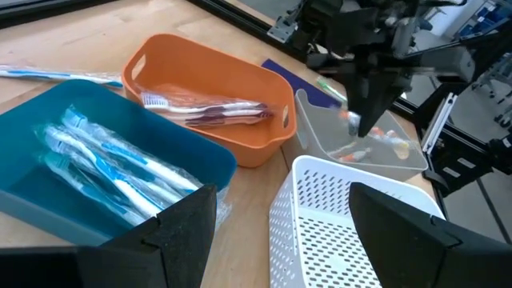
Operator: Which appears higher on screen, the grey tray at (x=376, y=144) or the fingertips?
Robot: The grey tray at (x=376, y=144) is higher in the picture.
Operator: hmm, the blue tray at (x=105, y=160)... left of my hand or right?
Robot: From what I can see, left.
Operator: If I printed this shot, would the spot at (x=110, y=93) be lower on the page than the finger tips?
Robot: Nope.
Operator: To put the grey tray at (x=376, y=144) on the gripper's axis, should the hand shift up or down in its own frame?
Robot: Go down.
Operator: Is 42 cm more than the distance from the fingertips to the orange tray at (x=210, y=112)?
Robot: yep
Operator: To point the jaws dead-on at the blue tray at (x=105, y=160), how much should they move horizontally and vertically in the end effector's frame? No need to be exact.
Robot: You'd move 14 cm to the left and 3 cm down.
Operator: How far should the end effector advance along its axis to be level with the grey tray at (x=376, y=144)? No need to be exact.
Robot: 31 cm more.
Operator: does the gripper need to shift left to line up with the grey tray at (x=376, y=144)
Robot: nope
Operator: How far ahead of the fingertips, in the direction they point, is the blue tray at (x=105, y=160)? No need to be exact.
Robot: 10 cm from the fingertips.
